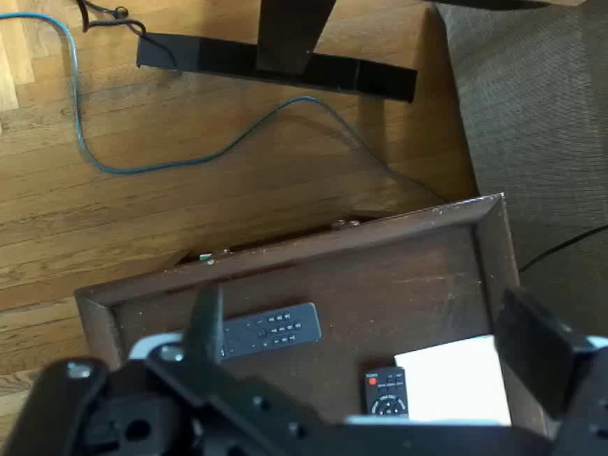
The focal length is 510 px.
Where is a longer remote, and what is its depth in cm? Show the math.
Pixel: (386, 393)
Opposite edges: (361, 394), (406, 391)
Size in pixels = sqrt((406 - 361)**2 + (394 - 391)**2) = 45 px
Actual size ~ 5.3 cm
Depth = focal length * actual size / size in pixels = 510 * 5.3 / 45 = 60.1 cm
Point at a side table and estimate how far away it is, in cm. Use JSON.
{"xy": [403, 272], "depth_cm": 62.1}
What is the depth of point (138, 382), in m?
0.112
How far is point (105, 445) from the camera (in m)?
0.110
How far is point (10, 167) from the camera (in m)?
1.243
